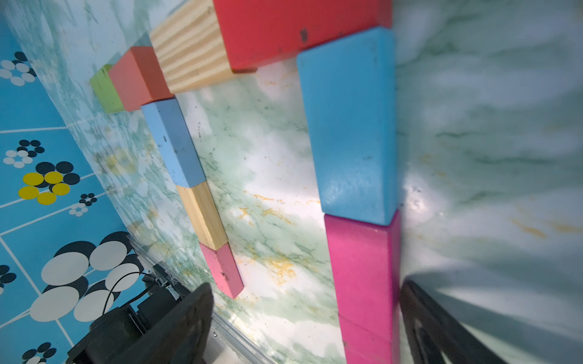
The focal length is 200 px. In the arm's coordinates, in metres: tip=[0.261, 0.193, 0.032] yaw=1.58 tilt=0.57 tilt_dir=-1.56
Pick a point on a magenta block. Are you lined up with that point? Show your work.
Magenta block: at (219, 258)
Going straight down, the gripper lands at: (328, 257)
Offset right in the picture ≈ -0.096 m
Offset up in the picture ≈ -0.050 m
Picture right, in the arm's axes = (cos(yaw), sin(yaw)) = (cos(1.58), sin(1.58)) = (-0.009, 1.000)
Picture up, in the arm's axes = (-sin(yaw), cos(yaw)) = (-1.000, -0.009)
Move = offset right × picture right + offset up × picture up = -0.096 × (-0.009, 1.000) + (-0.050) × (-1.000, -0.009) = (0.051, -0.096) m
Target = tip + move = (0.261, 0.193) + (0.051, -0.096) = (0.312, 0.097) m
Distance to move = √(0.051² + (-0.096)²) = 0.109 m
Lined up (within 0.02 m)? 0.109 ≥ 0.02, so no
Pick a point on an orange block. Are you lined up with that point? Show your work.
Orange block: at (136, 76)
Going straight down, the gripper lands at: (328, 257)
Offset right in the picture ≈ -0.134 m
Offset up in the picture ≈ 0.083 m
Picture right, in the arm's axes = (cos(yaw), sin(yaw)) = (cos(1.58), sin(1.58)) = (-0.009, 1.000)
Picture up, in the arm's axes = (-sin(yaw), cos(yaw)) = (-1.000, -0.009)
Move = offset right × picture right + offset up × picture up = -0.134 × (-0.009, 1.000) + 0.083 × (-1.000, -0.009) = (-0.082, -0.135) m
Target = tip + move = (0.261, 0.193) + (-0.082, -0.135) = (0.179, 0.058) m
Distance to move = √((-0.082)² + (-0.135)²) = 0.158 m
Lined up (within 0.02 m)? 0.158 ≥ 0.02, so no
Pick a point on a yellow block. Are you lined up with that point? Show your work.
Yellow block: at (197, 197)
Going straight down, the gripper lands at: (328, 257)
Offset right in the picture ≈ -0.107 m
Offset up in the picture ≈ 0.004 m
Picture right, in the arm's axes = (cos(yaw), sin(yaw)) = (cos(1.58), sin(1.58)) = (-0.009, 1.000)
Picture up, in the arm's axes = (-sin(yaw), cos(yaw)) = (-1.000, -0.009)
Move = offset right × picture right + offset up × picture up = -0.107 × (-0.009, 1.000) + 0.004 × (-1.000, -0.009) = (-0.003, -0.107) m
Target = tip + move = (0.261, 0.193) + (-0.003, -0.107) = (0.258, 0.086) m
Distance to move = √((-0.003)² + (-0.107)²) = 0.107 m
Lined up (within 0.02 m)? 0.107 ≥ 0.02, so no
